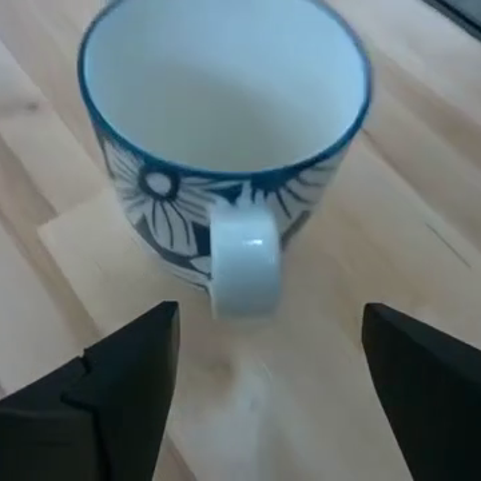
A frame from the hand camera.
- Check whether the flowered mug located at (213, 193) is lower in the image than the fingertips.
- No.
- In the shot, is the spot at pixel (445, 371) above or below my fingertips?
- Below.
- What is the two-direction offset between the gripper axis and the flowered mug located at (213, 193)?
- Left: 1.5 centimetres, up: 2.9 centimetres.
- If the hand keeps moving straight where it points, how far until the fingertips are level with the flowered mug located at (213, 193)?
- 1.4 centimetres.
